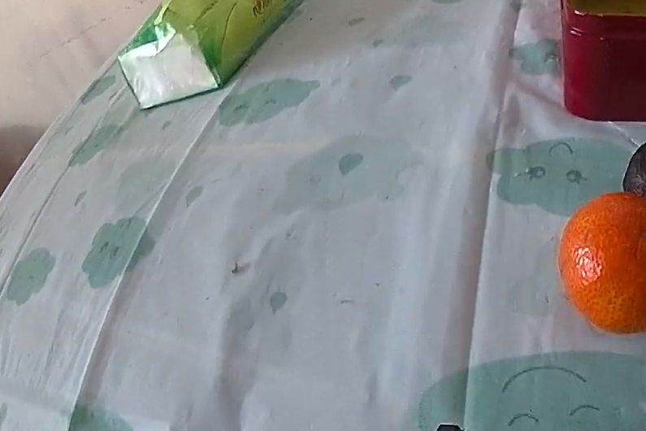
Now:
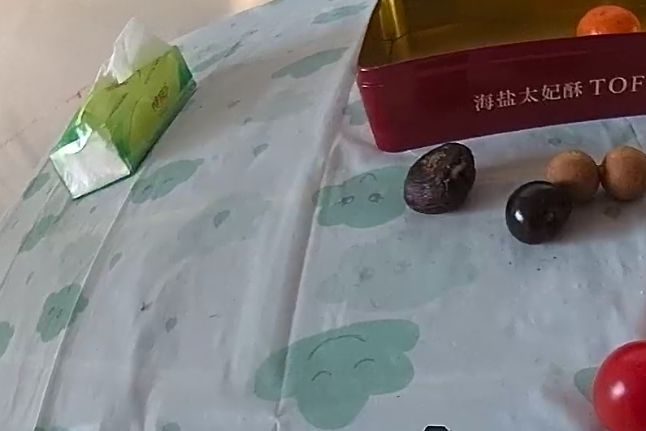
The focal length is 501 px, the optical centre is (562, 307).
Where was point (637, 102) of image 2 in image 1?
out of view
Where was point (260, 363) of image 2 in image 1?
[426, 386]
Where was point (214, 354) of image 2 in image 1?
[350, 359]
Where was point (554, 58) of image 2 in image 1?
out of view
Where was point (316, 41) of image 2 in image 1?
out of view
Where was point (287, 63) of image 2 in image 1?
out of view
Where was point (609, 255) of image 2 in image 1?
out of view
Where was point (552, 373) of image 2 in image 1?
out of view
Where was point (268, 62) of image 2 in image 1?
out of view
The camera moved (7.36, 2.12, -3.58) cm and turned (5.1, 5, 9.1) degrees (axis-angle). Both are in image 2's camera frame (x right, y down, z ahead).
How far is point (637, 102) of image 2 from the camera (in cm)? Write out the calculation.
Match in image 1: out of view, so can't triangulate
Estimated depth ≈ 25.8 cm
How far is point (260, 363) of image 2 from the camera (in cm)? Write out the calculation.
Match in image 1: (426, 386)
Lens distortion: too large to triangulate
Estimated depth ≈ 17.5 cm
